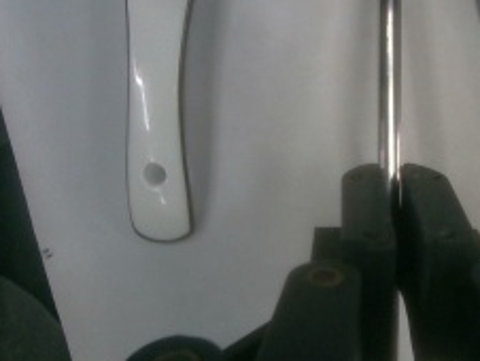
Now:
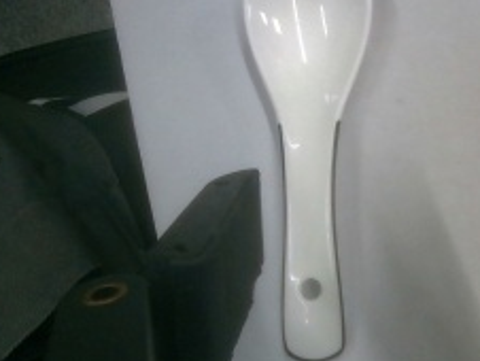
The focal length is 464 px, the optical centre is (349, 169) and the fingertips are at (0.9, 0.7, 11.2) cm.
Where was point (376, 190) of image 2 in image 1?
[240, 69]
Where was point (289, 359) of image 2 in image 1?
[138, 238]
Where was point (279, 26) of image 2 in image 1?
out of view
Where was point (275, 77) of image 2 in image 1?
out of view
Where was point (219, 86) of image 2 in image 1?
out of view
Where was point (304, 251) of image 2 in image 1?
[147, 134]
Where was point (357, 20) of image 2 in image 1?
out of view
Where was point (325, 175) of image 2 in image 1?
[174, 54]
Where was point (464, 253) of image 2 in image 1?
[326, 145]
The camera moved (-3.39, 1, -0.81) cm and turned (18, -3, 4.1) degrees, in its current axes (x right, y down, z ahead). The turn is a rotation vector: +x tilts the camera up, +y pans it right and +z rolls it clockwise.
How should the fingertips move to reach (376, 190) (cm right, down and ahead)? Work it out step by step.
Same point in image 1: (240, 69)
Lens distortion: small
With the camera's turn undone = (240, 69) rotated by (-18, 3, -4.1) degrees = (265, 224)
Shift in x = 265 − 376 = -111 px
Pixels from centre = 265 − 349 = -84 px
Depth = (focal length × move right − pixels from centre × move ahead) ÷ shift = (464 × (-3.39) − (-84) × (-0.81)) ÷ (-111) = (-1572.96 − 68.04) ÷ (-111) = -1641 ÷ (-111) = 14.8 cm
Right of the camera = (x − centre x) × depth ÷ focal length = (376 − 349) × 14.8 ÷ 464 = 0.9 cm
Down from the camera = (y − centre y) × depth ÷ focal length = (190 − 169) × 14.8 ÷ 464 = 0.7 cm
From the fingertips = (right, down, depth) − fingertips = (0.9, 0.7, 14.8) − (0.9, 0.7, 11.2) = (0.0, 0.0, 3.6) cm
If I closed now, would that point be between the fingertips? no
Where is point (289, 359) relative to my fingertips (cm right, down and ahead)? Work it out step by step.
Same point in image 1: (138, 238)
Lens distortion: small
With the camera's turn undone = (138, 238) rotated by (-18, 3, -4.1) degrees = (157, 412)
Shift in x = 157 − 289 = -132 px
Pixels from centre = 157 − 349 = -192 px
Depth = (focal length × move right − pixels from centre × move ahead) ÷ shift = (464 × (-3.39) − (-192) × (-0.81)) ÷ (-132) = (-1572.96 − 155.52) ÷ (-132) = -1728.48 ÷ (-132) = 13.1 cm
Right of the camera = (x − centre x) × depth ÷ focal length = (289 − 349) × 13.1 ÷ 464 = -1.7 cm
Down from the camera = (y − centre y) × depth ÷ focal length = (359 − 169) × 13.1 ÷ 464 = 5.4 cm
From the fingertips = (right, down, depth) − fingertips = (-1.7, 5.4, 13.1) − (0.9, 0.7, 11.2) = (-2.6, 4.7, 1.9) cm
If I closed now, would that point be between the fingertips? no
